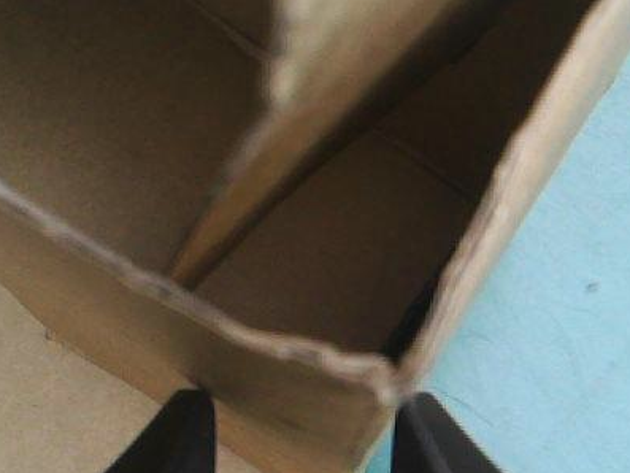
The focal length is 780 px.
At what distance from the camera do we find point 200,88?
10.59 inches

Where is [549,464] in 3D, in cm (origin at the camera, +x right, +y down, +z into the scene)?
(6.9, 6.7, 23.4)

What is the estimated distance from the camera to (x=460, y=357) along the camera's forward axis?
0.243 metres

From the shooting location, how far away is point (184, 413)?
0.350ft

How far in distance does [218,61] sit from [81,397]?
121mm

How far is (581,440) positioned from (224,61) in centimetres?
16.8

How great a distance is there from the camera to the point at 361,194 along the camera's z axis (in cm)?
25.6

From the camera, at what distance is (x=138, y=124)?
0.266m

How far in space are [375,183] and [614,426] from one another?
0.103 meters

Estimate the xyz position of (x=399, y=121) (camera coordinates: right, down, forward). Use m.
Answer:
(0.027, -0.037, 0.250)

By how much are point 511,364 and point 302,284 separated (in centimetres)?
6.9

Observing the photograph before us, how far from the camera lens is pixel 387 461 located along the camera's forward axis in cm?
23.4

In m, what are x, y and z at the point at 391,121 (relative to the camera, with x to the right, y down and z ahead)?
(0.024, -0.037, 0.252)

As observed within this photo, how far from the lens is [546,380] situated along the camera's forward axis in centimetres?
24.1

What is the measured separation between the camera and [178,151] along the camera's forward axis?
0.861ft

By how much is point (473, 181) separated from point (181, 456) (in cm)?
17.8

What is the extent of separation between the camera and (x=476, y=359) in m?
0.243

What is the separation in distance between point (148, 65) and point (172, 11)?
2.2 cm
